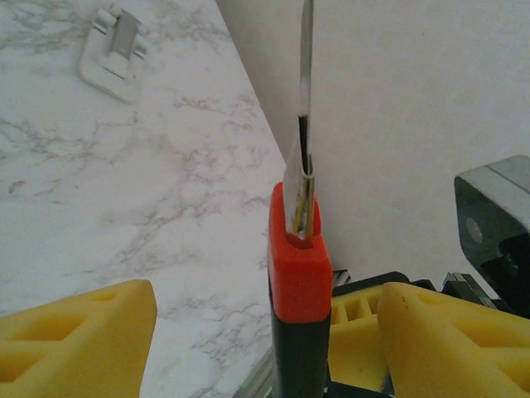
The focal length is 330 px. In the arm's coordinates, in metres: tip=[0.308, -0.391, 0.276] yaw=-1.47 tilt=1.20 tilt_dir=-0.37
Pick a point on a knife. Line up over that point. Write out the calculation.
Knife: pixel (300, 282)
Where the gripper would land: (12, 330)
Offset right in the image ≈ -0.017 m (measured in the arm's xy plane; from this camera angle, the point appears right of the landing spot)
Offset up in the image ≈ -0.001 m
Image right, in the arm's axes = (cos(yaw), sin(yaw)) = (cos(-1.47), sin(-1.47)) = (0.101, -0.995)
Image up, in the arm's axes = (-sin(yaw), cos(yaw)) = (0.995, 0.101)
Move = offset right * image right + offset up * image up = -0.017 * (0.101, -0.995) + (-0.001) * (0.995, 0.101) = (-0.003, 0.017) m
Target = tip + move = (0.308, -0.391) + (-0.003, 0.017) = (0.305, -0.374) m
Distance to move = sqrt((-0.003)^2 + 0.017^2) = 0.017 m
Lined up before the move (within 0.02 m)? 0.017 < 0.02, so yes
